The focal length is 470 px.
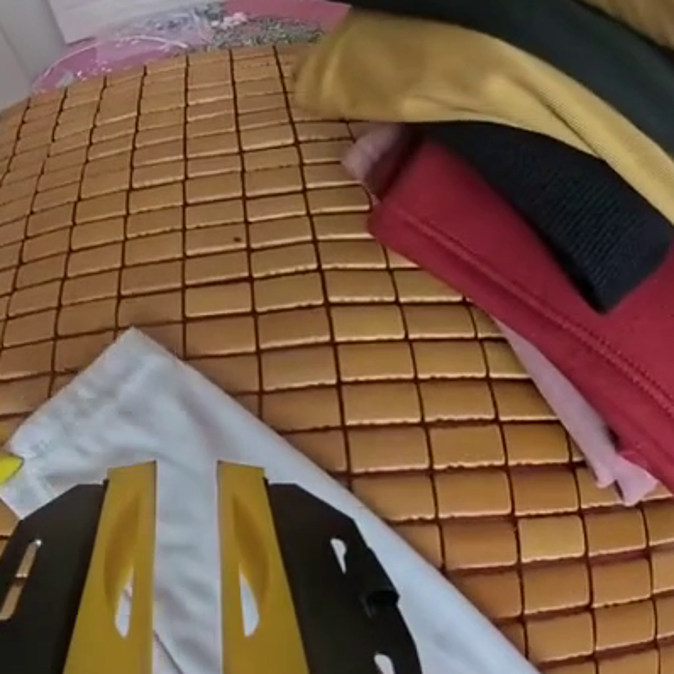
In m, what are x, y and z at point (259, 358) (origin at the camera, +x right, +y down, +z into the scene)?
(-0.036, 0.010, 0.225)

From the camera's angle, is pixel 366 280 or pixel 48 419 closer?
pixel 48 419

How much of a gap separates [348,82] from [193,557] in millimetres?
198

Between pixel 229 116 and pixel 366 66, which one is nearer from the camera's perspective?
pixel 366 66

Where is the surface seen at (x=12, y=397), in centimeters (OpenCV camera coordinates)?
(-16.6, 2.4, 20.7)

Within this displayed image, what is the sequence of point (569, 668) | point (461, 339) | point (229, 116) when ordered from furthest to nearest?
point (229, 116) > point (461, 339) > point (569, 668)

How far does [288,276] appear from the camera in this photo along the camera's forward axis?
0.812 ft

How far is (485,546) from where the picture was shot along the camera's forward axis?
18.7cm

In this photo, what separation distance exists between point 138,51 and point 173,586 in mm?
444

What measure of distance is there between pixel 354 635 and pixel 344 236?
0.220 m

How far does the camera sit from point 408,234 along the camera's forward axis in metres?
0.207

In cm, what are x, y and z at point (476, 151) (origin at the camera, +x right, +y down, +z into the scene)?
(5.1, -6.5, 16.6)

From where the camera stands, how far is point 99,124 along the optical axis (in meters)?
0.327

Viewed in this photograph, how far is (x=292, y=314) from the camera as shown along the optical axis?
0.236 metres

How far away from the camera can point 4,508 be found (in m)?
0.175

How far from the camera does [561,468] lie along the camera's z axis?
207mm

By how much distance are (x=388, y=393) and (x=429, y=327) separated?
4.1 cm

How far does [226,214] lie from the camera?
27.1 centimetres

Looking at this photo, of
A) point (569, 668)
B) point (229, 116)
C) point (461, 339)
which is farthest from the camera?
point (229, 116)

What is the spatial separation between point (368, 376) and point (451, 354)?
0.138 ft

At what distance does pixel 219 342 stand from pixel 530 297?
140 mm

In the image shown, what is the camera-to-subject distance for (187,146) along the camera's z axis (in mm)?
304
